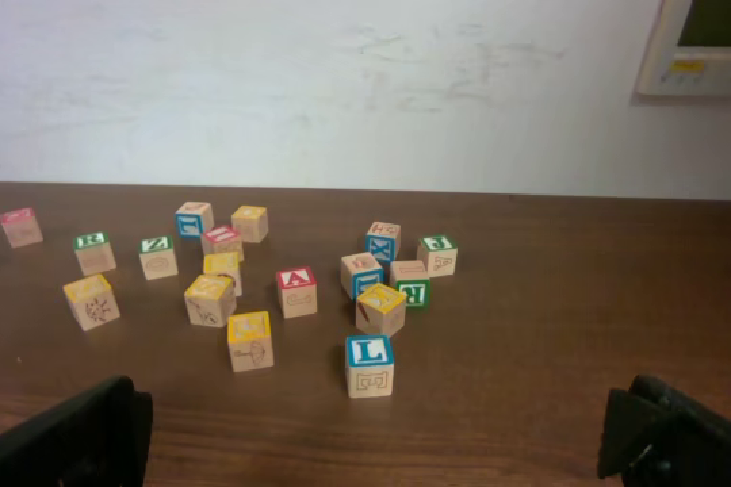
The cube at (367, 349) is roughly 31 millimeters across.
